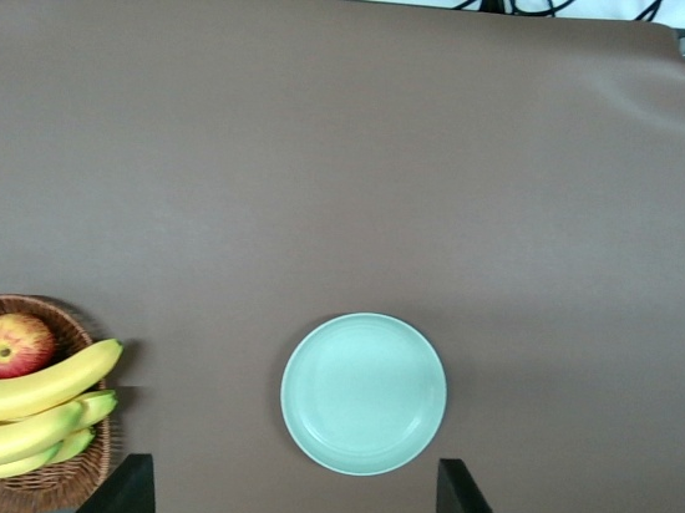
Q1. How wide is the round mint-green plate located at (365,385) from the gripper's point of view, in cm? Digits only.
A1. 19.8

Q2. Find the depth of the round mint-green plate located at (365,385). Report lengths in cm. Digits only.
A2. 59.7

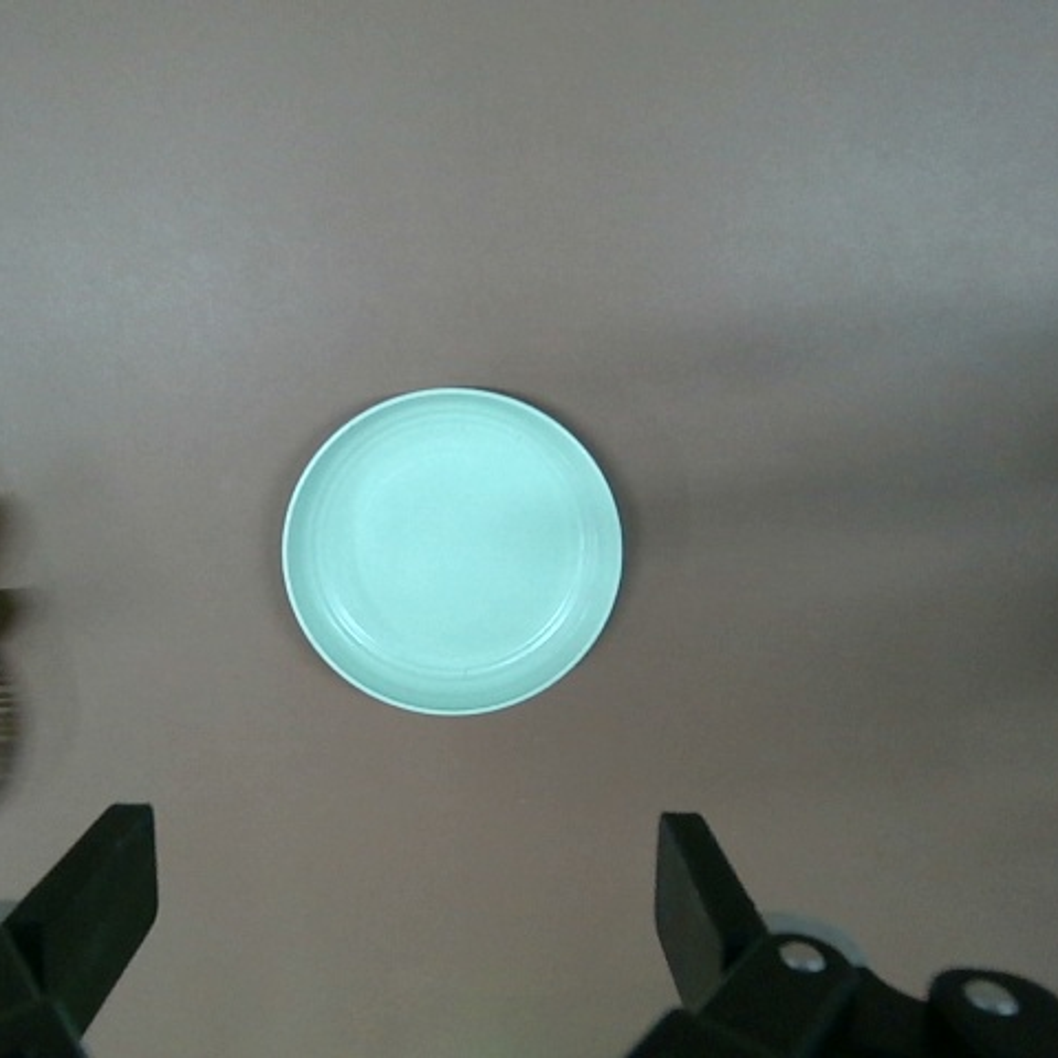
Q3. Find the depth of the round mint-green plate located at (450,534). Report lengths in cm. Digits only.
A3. 51.6

